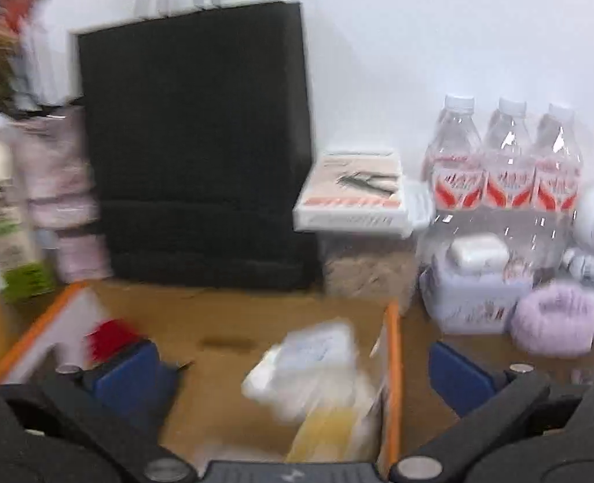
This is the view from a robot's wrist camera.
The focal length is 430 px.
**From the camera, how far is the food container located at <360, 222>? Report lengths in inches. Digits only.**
14.5

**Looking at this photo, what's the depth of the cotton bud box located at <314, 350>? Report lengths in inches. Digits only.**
13.0

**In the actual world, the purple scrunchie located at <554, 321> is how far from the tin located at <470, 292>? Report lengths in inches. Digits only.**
3.7

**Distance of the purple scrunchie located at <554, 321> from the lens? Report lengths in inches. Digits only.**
14.2

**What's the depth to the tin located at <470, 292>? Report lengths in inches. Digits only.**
16.0

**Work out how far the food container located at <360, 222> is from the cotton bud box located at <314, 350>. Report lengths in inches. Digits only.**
4.6

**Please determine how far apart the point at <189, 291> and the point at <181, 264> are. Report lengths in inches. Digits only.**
3.3

